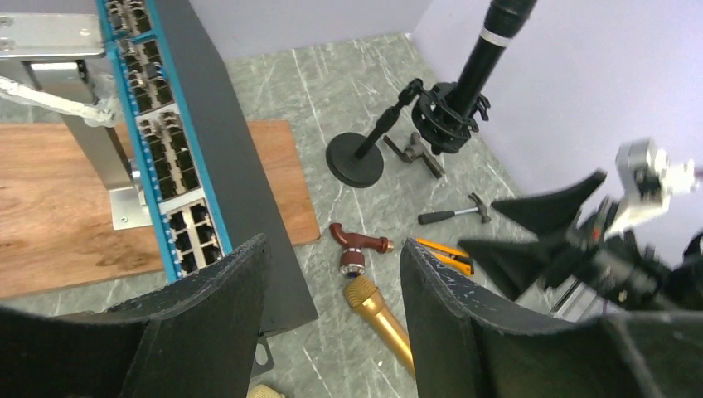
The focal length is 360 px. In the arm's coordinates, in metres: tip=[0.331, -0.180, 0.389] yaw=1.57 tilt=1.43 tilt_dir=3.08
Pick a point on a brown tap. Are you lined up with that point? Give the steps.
Brown tap: at (352, 240)
Where the gripper would land, going straight down: (231, 353)
Gap right in the image ≈ 0.152 m
Gap up in the image ≈ 0.172 m
Image right, in the arm's axes = (cos(yaw), sin(yaw)) = (cos(1.57), sin(1.57)) = (0.001, 1.000)
Image up, in the arm's axes = (-sin(yaw), cos(yaw)) = (-1.000, 0.001)
Move = gap right × image right + gap up × image up = 0.152 × (0.001, 1.000) + 0.172 × (-1.000, 0.001) = (-0.172, 0.152) m
Target = tip + move = (0.331, -0.180) + (-0.172, 0.152) = (0.159, -0.028) m
Distance to move = √((-0.172)² + 0.152²) = 0.230 m
Lined up (within 0.02 m)? 0.230 ≥ 0.02, so no
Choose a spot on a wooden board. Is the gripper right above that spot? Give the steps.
Wooden board: at (65, 250)
Where the gripper would land, going straight down: (231, 353)
Gap right in the image ≈ -0.207 m
Gap up in the image ≈ 0.097 m
Image right, in the arm's axes = (cos(yaw), sin(yaw)) = (cos(1.57), sin(1.57)) = (0.001, 1.000)
Image up, in the arm's axes = (-sin(yaw), cos(yaw)) = (-1.000, 0.001)
Move = gap right × image right + gap up × image up = -0.207 × (0.001, 1.000) + 0.097 × (-1.000, 0.001) = (-0.097, -0.207) m
Target = tip + move = (0.331, -0.180) + (-0.097, -0.207) = (0.234, -0.387) m
Distance to move = √((-0.097)² + (-0.207)²) = 0.229 m
Lined up (within 0.02 m)? 0.229 ≥ 0.02, so no
